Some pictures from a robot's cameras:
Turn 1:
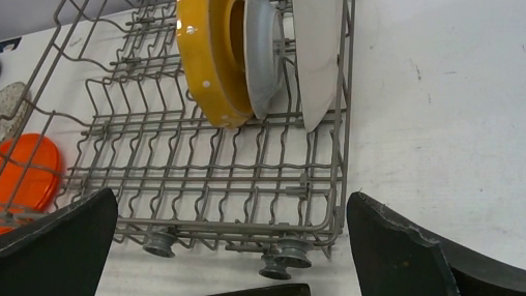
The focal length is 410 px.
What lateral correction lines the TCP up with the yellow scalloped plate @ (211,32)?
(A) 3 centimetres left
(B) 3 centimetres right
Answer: A
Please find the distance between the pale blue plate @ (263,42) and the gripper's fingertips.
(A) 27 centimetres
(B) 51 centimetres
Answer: A
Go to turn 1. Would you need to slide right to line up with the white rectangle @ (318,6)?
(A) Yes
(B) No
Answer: A
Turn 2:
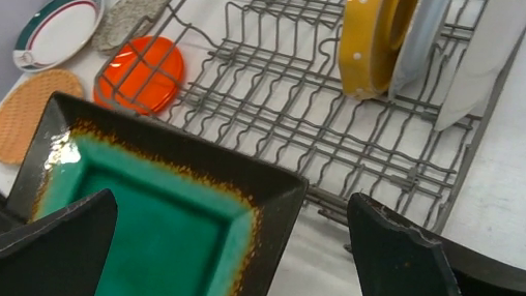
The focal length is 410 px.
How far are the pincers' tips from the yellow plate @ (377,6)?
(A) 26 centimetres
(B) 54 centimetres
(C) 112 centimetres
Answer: A
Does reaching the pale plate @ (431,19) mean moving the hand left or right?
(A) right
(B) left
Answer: A
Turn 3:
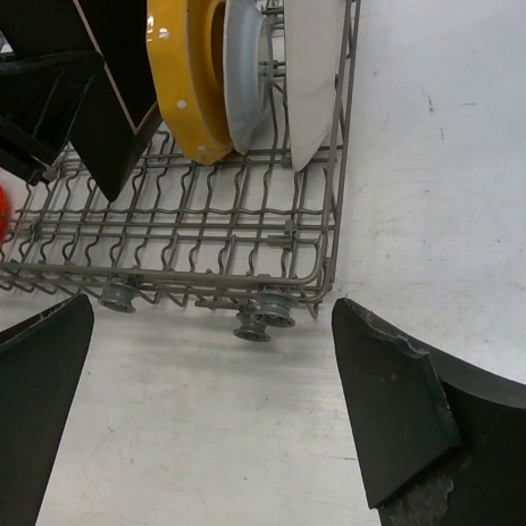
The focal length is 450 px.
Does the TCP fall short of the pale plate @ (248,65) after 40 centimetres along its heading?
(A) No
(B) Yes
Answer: A
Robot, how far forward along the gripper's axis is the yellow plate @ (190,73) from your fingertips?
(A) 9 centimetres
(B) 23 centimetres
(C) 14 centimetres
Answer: B
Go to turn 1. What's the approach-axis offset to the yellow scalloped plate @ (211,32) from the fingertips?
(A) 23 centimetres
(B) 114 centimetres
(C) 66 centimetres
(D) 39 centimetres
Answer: A
